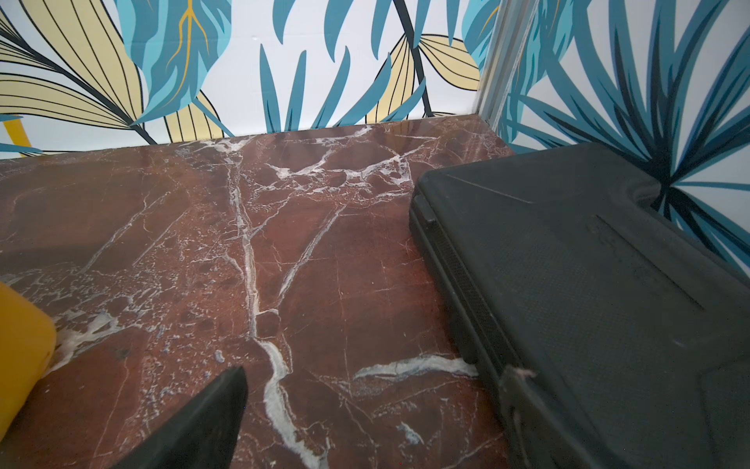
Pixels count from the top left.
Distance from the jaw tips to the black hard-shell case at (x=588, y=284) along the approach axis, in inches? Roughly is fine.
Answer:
2
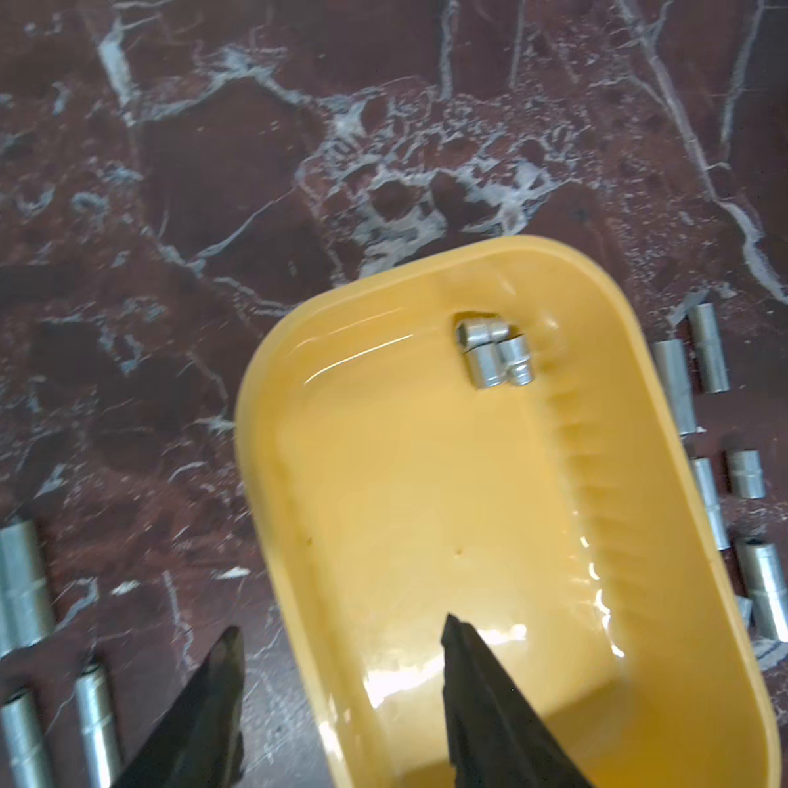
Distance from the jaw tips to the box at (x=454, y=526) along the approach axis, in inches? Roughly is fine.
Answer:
4
